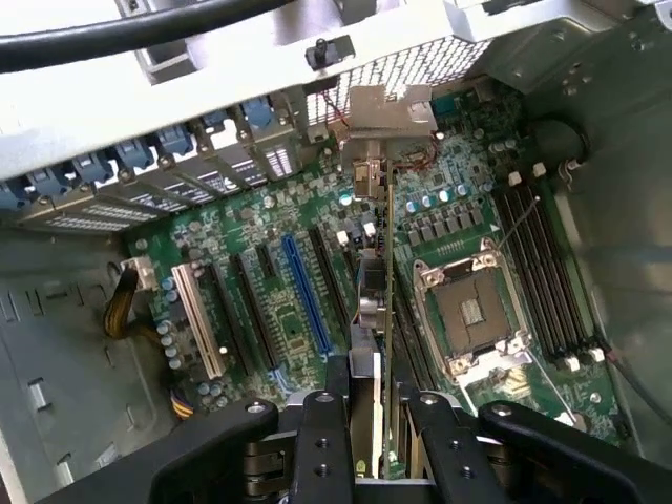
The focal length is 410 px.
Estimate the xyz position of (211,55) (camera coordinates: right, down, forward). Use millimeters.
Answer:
(-97, -159, 323)

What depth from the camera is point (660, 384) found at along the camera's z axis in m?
0.273

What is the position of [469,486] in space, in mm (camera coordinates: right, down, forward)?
(23, 40, 71)

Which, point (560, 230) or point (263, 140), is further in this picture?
point (560, 230)

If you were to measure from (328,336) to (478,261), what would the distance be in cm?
12.9

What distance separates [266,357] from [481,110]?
0.820ft

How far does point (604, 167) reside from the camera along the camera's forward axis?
262 mm

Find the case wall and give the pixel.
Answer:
(63,105)

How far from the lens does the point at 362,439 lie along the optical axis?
0.134 metres

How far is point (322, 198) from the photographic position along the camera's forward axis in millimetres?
315

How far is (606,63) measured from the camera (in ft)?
0.741

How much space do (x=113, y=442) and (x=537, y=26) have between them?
12.36 inches

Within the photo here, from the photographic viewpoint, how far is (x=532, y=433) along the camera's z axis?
9.3 centimetres

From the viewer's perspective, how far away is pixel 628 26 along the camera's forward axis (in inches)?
7.36

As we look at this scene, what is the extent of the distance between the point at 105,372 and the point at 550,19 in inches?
11.81

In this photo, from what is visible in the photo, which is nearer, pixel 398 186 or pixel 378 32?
pixel 378 32

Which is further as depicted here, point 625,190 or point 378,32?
point 625,190

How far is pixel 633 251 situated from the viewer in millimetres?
259
